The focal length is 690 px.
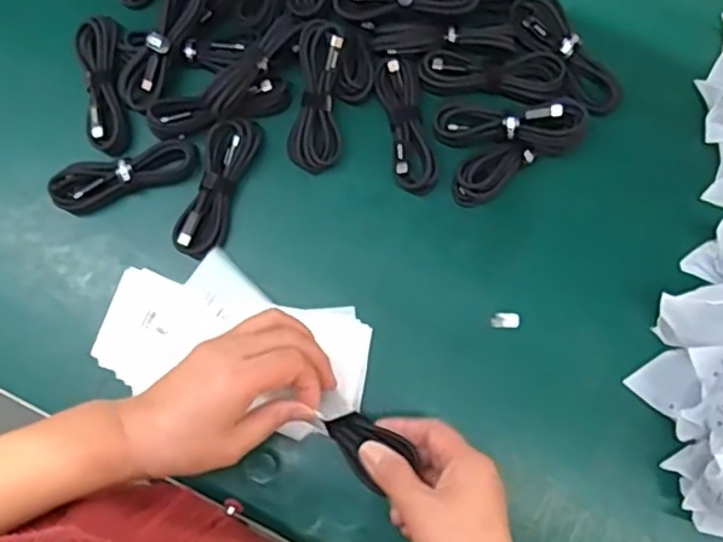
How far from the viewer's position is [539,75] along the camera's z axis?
0.542 m

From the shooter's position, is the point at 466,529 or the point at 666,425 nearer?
the point at 466,529

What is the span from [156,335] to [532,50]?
14.30 inches

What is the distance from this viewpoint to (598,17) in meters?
0.554

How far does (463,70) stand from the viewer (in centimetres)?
53.9

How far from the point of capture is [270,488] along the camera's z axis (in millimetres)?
501

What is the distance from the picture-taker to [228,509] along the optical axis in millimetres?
411

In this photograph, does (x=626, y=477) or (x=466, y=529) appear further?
(x=626, y=477)

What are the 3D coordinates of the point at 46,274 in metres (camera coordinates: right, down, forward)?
(-0.243, 0.002, 0.528)

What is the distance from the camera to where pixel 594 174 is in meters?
0.539

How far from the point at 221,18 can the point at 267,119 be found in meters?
0.087

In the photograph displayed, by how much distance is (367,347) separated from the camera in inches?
20.36

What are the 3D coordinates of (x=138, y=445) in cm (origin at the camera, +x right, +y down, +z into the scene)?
(-12.5, 9.8, 38.5)

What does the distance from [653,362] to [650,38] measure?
0.254m

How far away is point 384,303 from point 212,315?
128mm

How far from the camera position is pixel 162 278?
1.691 feet

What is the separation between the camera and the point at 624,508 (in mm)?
506

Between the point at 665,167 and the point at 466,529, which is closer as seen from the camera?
the point at 466,529

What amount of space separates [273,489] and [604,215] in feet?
1.063

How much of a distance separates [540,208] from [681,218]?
10.6 centimetres

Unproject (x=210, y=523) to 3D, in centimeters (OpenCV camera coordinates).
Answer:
(-8.6, 14.3, 39.0)
